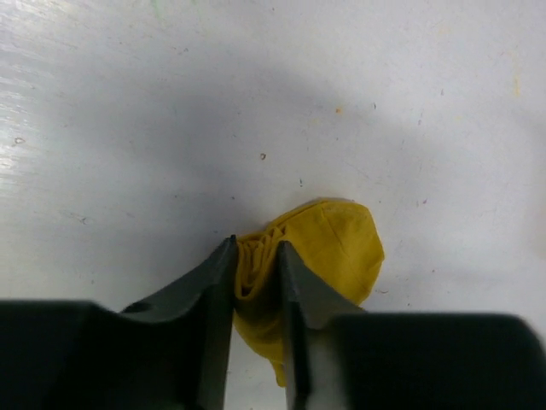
- Would you say the spot at pixel (185, 304) lies more than 18 centimeters from where the camera is?
A. Yes B. No
- B. No
- How far away from the viewer does the spot at pixel (235, 108) sit?
A. 20.1 centimeters B. 13.5 centimeters
- B. 13.5 centimeters
- does the spot at pixel (392, 105) sit closer to the lens than the spot at pixel (225, 266) does
A. Yes B. No
- B. No
- The spot at pixel (417, 174) is how far from the camera?
A. 8.2 centimeters B. 20.1 centimeters C. 5.2 centimeters D. 12.8 centimeters
- B. 20.1 centimeters
- What's the distance to the spot at pixel (386, 183) from the camera position?
A. 19.1 centimeters B. 32.2 centimeters C. 11.3 centimeters D. 54.4 centimeters
- A. 19.1 centimeters
